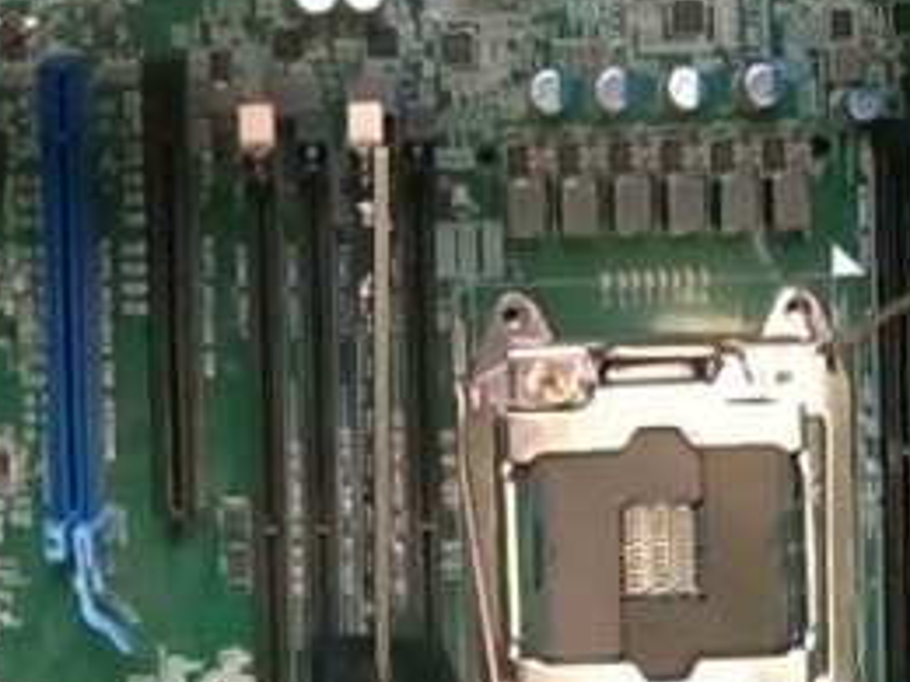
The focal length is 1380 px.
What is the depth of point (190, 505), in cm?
27.0
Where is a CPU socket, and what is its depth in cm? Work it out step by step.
Pixel: (656, 536)
Opposite edges: (482, 547), (860, 543)
Span in the image = √((860 - 482)² + (547 - 543)²) = 378 px
Actual span ≈ 7.6 cm
Distance from the camera = focal length · actual span / span in the image = 1380 · 7.6 / 378 = 27.7 cm
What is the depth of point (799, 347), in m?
0.272
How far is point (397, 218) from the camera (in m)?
0.275
